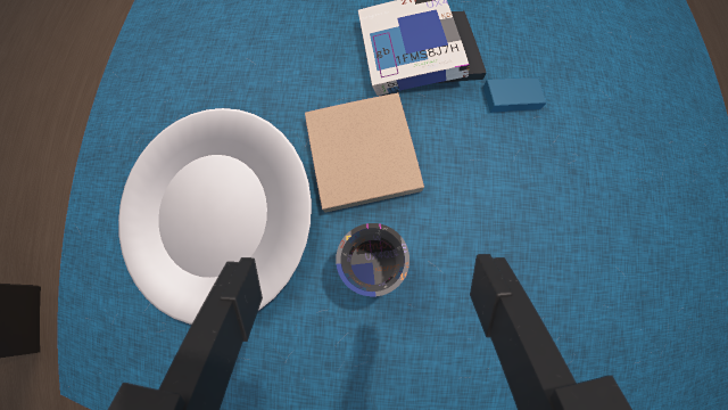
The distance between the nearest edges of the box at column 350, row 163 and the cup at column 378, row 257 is 3.6cm.
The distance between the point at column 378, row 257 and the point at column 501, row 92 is 24.7cm.
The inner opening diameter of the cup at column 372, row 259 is 5.7cm.
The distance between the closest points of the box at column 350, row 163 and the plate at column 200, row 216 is 0.9cm.
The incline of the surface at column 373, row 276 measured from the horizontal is 0°.
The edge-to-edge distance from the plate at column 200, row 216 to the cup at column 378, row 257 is 4.3cm.
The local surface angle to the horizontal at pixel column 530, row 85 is 0°.
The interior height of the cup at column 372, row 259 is 6.8cm.
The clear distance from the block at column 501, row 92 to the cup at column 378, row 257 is 20.2cm.
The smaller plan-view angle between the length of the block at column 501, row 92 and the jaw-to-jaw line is 6°.
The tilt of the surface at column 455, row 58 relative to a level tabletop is 12°.
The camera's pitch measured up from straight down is 11°.
